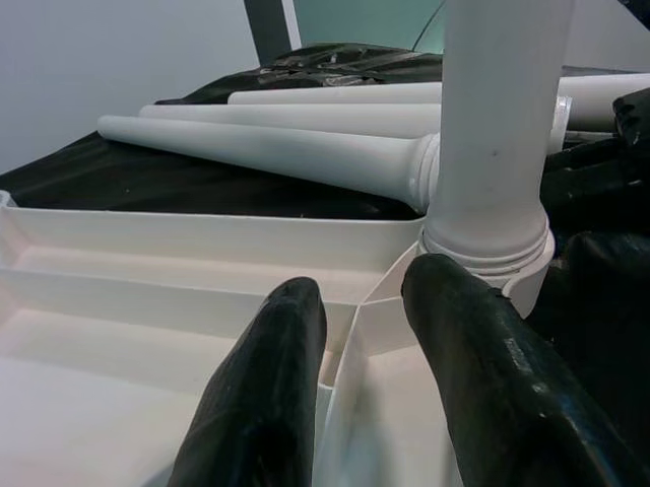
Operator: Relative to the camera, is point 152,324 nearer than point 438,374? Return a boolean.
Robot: False
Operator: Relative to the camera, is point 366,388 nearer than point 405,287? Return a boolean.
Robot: False
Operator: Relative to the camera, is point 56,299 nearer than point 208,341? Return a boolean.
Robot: False
